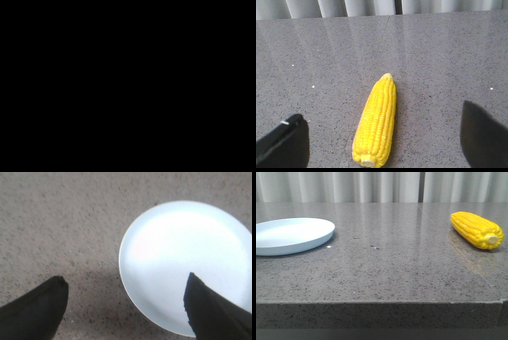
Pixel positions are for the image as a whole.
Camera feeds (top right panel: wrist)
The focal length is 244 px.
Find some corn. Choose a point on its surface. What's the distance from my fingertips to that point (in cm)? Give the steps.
Where the fingertips would meet: at (387, 129), depth ≈ 11.7 cm
Corn: at (375, 122), depth ≈ 33.5 cm
Forward = object depth - fingertip depth = 33.5 - 11.7 = 21.8 cm
Right of the fingertips ≈ -1.1 cm
Down from the fingertips ≈ 5.0 cm
Straight-line distance = √(forward² + right² + down²) = √(21.8² + (-1.1)² + 5.0²) = 22.4 cm
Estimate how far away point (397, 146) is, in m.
0.354
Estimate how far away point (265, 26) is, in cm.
78.1
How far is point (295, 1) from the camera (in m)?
0.784
